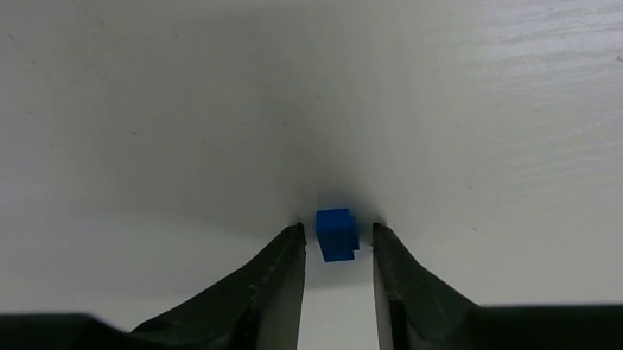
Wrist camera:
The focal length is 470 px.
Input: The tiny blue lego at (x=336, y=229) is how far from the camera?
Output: 0.14 m, roughly.
